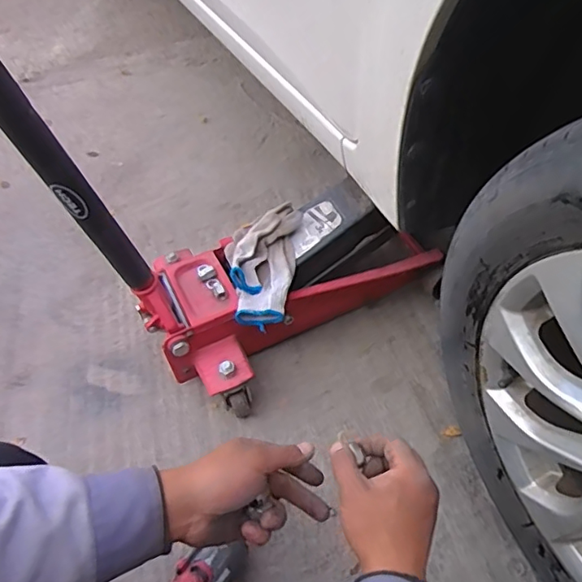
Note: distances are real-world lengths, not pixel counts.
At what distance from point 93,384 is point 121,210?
468 mm

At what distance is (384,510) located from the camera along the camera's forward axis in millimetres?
445

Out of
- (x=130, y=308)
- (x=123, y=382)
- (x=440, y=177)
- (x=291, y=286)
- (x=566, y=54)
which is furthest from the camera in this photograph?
(x=130, y=308)

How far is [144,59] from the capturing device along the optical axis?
178.4 centimetres

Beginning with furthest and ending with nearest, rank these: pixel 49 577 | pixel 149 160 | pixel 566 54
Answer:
pixel 149 160
pixel 566 54
pixel 49 577

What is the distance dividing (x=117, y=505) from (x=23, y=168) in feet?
4.167

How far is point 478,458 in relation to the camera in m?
0.694

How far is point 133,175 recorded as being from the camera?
1.329 metres

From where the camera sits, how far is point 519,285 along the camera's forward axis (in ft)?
1.690

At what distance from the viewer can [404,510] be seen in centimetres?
44.4

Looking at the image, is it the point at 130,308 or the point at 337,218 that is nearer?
the point at 337,218

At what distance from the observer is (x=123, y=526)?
1.369 ft

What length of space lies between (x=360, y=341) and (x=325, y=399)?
13.2 cm

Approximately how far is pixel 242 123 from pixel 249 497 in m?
1.172

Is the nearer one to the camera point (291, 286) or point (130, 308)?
point (291, 286)

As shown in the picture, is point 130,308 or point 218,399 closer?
point 218,399

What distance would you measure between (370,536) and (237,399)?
44.9 cm

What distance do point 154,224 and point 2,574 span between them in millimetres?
920

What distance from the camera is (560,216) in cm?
42.4

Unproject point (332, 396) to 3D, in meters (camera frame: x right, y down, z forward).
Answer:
(0.071, 0.178, 0.911)

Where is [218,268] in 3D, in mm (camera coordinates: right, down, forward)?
(-123, -38, 914)

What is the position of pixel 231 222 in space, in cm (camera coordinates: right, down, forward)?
(-13.2, -15.2, 119.7)

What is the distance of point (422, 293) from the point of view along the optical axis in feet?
3.297
